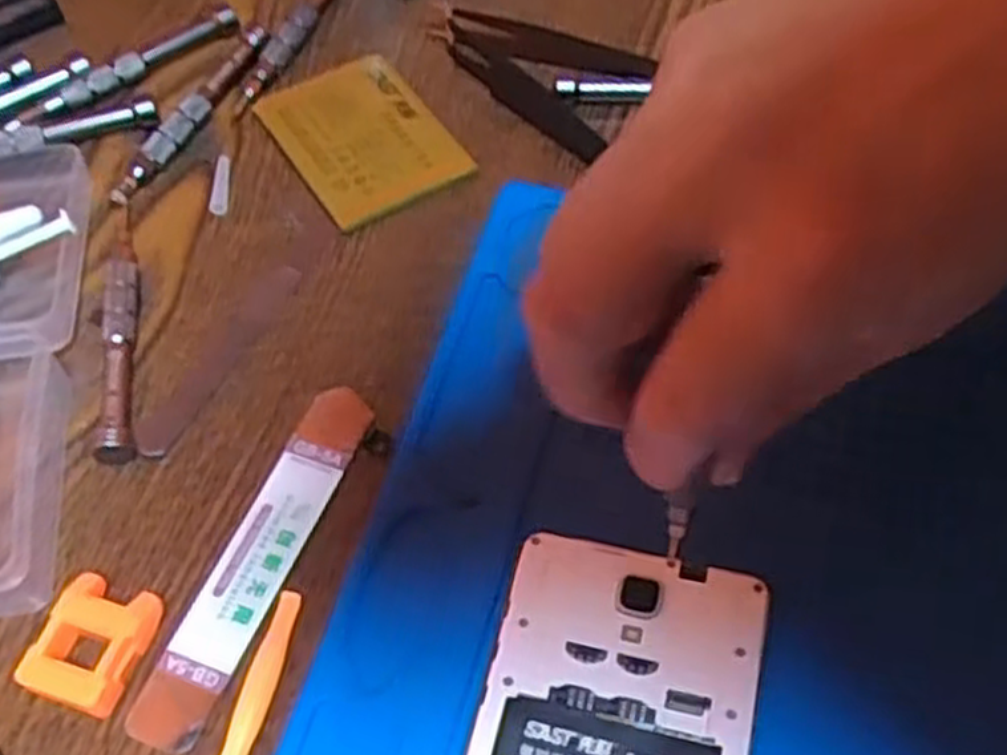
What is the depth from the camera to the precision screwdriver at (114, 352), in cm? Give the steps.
Edge pixels: (124, 208), (114, 464)
Actual size across the line of sight ≈ 8.3 cm
Apparent size = √((124 − 114)² + (464 − 208)²) = 256 px
Focal length ≈ 1020 px
Distance = focal length × actual size ÷ apparent size = 1020 × 8.3 ÷ 256 = 33.1 cm
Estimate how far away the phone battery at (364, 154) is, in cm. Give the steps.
Edge pixels: (314, 75), (410, 204)
Actual size across the line of sight ≈ 5.9 cm
Apparent size = √((410 − 314)² + (204 − 75)²) = 161 px
Distance = focal length × actual size ÷ apparent size = 1020 × 5.9 ÷ 161 = 37.4 cm
